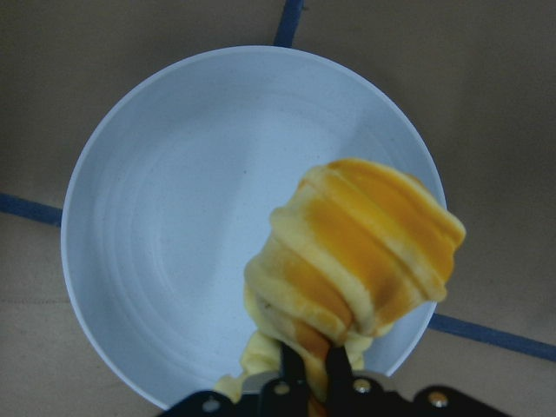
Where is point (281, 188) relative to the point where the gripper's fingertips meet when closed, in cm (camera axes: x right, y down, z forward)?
(-1.1, -6.9, 7.0)

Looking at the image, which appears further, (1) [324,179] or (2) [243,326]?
(2) [243,326]

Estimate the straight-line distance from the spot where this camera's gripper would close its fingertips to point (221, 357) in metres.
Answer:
0.09

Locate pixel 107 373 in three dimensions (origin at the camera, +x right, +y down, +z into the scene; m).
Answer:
(-0.101, 0.097, 0.236)

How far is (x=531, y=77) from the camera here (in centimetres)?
23.9

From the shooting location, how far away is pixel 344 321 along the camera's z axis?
0.13 m

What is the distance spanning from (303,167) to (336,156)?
0.78 inches

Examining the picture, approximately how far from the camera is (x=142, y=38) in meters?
0.22

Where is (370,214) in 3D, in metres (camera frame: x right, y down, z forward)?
(0.031, 0.002, 0.137)

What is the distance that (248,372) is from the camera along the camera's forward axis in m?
0.14

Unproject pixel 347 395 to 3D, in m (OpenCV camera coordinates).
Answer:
(0.018, 0.051, 0.110)

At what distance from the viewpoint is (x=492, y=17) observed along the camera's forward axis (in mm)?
234

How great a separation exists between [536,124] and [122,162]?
0.24m

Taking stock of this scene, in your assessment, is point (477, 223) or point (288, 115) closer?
point (288, 115)

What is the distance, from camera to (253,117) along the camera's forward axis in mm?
223

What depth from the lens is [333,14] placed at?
0.23 m

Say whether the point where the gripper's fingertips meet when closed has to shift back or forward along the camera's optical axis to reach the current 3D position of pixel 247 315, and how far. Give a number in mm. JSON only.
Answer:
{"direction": "forward", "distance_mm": 73}

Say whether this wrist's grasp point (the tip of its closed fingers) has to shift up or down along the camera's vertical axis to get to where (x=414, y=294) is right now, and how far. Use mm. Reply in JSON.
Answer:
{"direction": "up", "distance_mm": 28}

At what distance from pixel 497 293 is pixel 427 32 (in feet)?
0.53

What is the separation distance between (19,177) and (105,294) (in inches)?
3.26

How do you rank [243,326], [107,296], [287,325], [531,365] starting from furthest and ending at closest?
1. [531,365]
2. [243,326]
3. [107,296]
4. [287,325]

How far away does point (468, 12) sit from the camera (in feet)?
0.76

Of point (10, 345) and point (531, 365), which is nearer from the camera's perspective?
point (10, 345)

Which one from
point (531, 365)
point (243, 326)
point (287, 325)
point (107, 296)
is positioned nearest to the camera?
point (287, 325)

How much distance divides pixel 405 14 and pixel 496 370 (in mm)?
223

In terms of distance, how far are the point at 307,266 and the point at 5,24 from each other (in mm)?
215

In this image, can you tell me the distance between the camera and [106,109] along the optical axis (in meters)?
0.22
